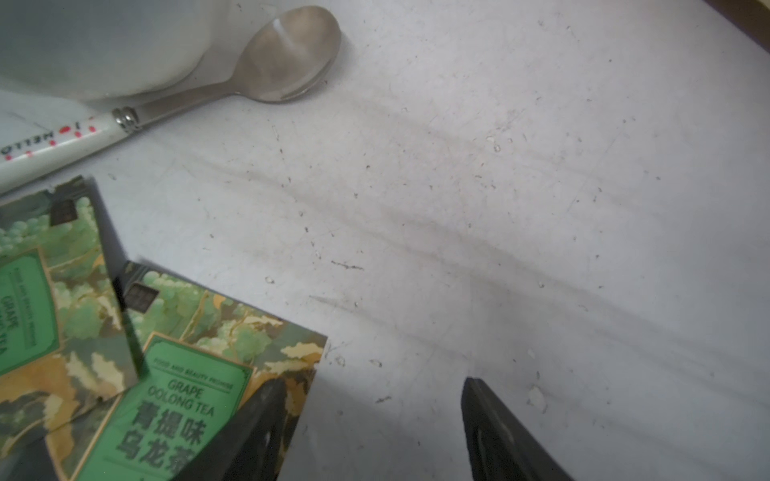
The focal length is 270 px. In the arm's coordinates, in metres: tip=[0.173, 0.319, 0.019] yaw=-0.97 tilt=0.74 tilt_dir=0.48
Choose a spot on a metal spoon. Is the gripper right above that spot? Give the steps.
Metal spoon: pixel (287, 53)
Spot straight below the gripper: (373, 389)
Gap right in the picture ≈ -0.041 m
Gap up in the picture ≈ 0.128 m
Picture right, in the arm's axes = (cos(yaw), sin(yaw)) = (cos(-0.97), sin(-0.97)) = (0.565, -0.825)
Picture up, in the arm's axes = (-sin(yaw), cos(yaw)) = (0.825, 0.565)
Move = gap right * picture right + gap up * picture up = -0.041 * (0.565, -0.825) + 0.128 * (0.825, 0.565) = (0.082, 0.106) m
Goal = tip + move = (0.173, 0.319) + (0.082, 0.106) = (0.255, 0.425) m
Distance to move = sqrt(0.082^2 + 0.106^2) = 0.134 m
Lined up (within 0.02 m)? 0.134 >= 0.02, so no
